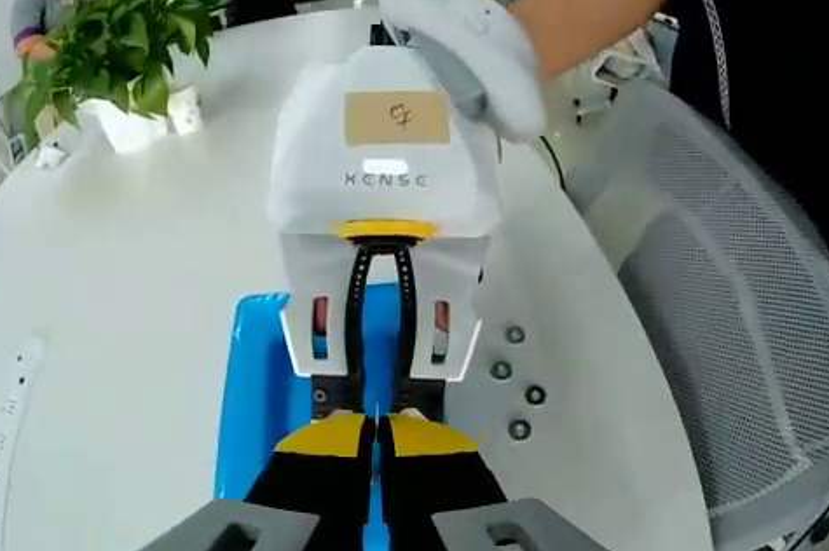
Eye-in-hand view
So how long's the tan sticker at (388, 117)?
Around 1.0 inches long.

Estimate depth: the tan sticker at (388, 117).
I'd say 3.3 inches.

